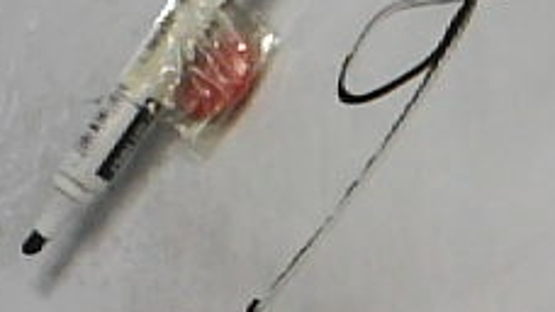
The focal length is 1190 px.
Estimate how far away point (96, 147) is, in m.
0.353
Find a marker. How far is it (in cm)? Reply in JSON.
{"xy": [193, 69], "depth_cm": 35.1}
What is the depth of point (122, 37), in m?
0.408
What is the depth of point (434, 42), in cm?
32.5
